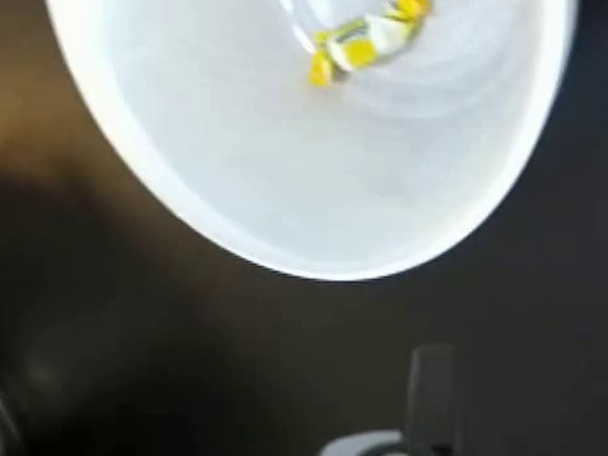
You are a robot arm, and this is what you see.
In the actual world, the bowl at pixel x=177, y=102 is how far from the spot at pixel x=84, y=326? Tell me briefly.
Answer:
About 19.9 cm.
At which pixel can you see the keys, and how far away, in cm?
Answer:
I'd need a view that shows the keys, and this one doesn't.
